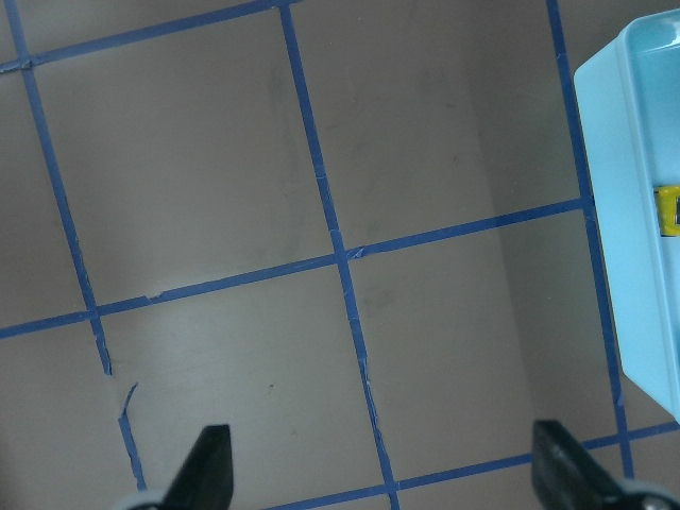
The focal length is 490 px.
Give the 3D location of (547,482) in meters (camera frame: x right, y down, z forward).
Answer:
(0.055, 0.061, 0.132)

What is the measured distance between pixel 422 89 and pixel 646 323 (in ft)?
0.916

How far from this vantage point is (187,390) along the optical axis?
487 mm

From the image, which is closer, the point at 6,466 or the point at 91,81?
the point at 91,81

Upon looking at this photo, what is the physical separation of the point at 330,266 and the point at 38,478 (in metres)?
0.371

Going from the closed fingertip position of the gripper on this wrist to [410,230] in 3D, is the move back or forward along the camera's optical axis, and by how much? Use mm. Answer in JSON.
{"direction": "forward", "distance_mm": 307}

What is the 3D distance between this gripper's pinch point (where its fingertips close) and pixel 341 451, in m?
0.363

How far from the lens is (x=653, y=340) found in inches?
15.93

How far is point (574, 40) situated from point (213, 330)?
0.430m

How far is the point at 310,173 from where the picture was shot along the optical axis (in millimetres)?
460

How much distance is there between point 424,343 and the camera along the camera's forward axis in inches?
18.93

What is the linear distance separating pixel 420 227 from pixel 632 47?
234 millimetres

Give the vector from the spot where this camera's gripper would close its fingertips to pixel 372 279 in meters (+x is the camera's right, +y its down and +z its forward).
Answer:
(0.017, -0.034, 0.313)

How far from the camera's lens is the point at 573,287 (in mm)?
474

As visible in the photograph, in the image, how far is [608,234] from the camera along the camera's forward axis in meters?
0.447

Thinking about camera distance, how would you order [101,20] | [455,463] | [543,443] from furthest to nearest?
[455,463]
[101,20]
[543,443]

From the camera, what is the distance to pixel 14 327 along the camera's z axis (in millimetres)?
480

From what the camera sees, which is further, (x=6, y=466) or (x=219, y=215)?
(x=6, y=466)

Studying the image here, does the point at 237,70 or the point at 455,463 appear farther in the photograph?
the point at 455,463

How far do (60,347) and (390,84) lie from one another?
405 millimetres

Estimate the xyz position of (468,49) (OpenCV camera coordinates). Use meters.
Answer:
(0.113, -0.186, 0.446)

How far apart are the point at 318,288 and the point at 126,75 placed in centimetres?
26.2

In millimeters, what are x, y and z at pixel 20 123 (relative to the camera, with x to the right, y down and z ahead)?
(-298, -122, 455)

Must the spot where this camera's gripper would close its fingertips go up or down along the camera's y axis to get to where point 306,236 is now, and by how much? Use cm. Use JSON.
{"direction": "up", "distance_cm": 7.5}

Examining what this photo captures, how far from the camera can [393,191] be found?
1.516ft

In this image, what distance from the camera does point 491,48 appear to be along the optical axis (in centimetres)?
44.5

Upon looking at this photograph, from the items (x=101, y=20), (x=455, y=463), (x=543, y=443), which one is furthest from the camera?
(x=455, y=463)
